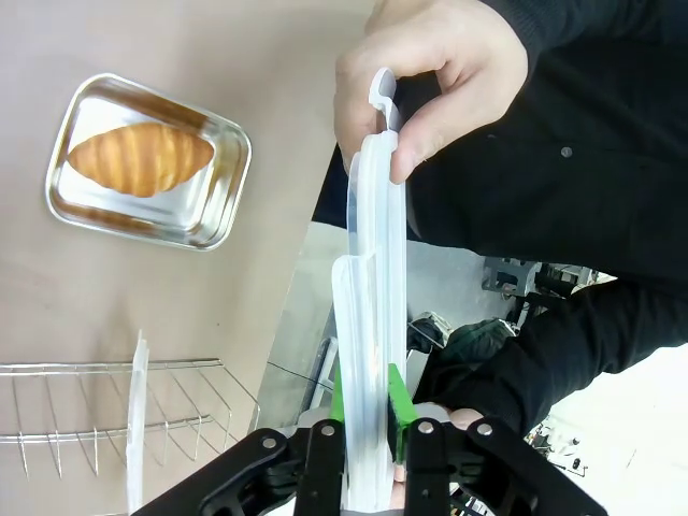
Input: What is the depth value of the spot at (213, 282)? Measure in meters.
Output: It's about 0.434 meters away.
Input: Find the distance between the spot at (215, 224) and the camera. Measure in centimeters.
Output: The depth is 41.5 centimeters.
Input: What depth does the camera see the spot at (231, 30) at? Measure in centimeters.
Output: It's about 35.7 centimeters away.
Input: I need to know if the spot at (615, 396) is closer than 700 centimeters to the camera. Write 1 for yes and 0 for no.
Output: 1
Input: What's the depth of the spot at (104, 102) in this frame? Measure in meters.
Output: That's 0.290 meters.
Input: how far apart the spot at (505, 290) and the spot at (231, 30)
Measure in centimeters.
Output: Close to 318.2 centimeters.
